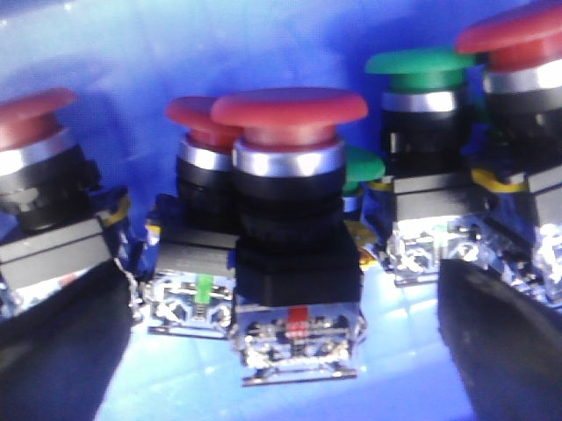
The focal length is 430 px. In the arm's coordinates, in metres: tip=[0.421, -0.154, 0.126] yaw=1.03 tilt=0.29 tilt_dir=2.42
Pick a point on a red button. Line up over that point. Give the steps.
Red button: pixel (288, 114)
Where the gripper would land: (280, 316)
Error right in the picture ≈ -0.002 m
Error up in the picture ≈ 0.051 m
Picture right, in the arm's axes = (cos(yaw), sin(yaw)) = (cos(1.03), sin(1.03)) = (0.515, 0.857)
Picture up, in the arm's axes = (-sin(yaw), cos(yaw)) = (-0.857, 0.515)
Move = error right × picture right + error up × picture up = -0.002 × (0.515, 0.857) + 0.051 × (-0.857, 0.515) = (-0.045, 0.025) m
Goal = tip + move = (0.421, -0.154) + (-0.045, 0.025) = (0.376, -0.129) m
Length of the move = √((-0.045)² + 0.025²) = 0.051 m
Already lined up (within 0.02 m)? 0.051 ≥ 0.02, so no
